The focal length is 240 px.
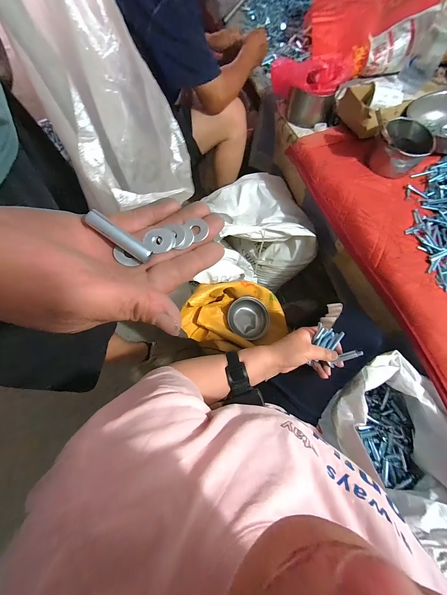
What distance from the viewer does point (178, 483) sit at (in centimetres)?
17.5

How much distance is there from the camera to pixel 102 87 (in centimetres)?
32.0

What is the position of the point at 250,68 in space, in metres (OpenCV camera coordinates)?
(0.087, -0.750, 0.771)

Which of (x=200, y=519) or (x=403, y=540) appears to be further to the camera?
(x=403, y=540)

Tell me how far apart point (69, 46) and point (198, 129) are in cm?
56.6

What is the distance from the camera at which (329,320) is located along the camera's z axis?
1.527 feet

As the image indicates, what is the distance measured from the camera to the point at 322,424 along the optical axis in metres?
0.564

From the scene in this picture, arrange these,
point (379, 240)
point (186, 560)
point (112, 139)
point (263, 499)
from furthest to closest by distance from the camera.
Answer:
point (379, 240) → point (112, 139) → point (263, 499) → point (186, 560)

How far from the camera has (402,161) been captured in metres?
0.596

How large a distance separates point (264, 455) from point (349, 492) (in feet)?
0.331

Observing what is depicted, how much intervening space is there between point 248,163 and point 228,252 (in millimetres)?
532

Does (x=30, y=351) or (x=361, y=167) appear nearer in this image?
(x=30, y=351)

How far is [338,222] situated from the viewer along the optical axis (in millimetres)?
617

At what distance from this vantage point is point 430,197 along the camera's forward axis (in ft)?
1.968

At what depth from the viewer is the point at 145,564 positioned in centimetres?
13.6

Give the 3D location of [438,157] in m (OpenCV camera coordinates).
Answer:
(0.596, -0.388, 0.651)

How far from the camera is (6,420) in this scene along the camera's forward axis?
100.8cm

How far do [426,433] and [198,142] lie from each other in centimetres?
102.2

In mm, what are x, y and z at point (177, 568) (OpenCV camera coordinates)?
(-27, 163, 141)

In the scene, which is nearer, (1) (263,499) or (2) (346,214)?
(1) (263,499)

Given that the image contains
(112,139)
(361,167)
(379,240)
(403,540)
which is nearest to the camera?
(403,540)

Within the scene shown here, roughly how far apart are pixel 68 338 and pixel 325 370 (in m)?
0.458

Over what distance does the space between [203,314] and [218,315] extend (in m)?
0.069
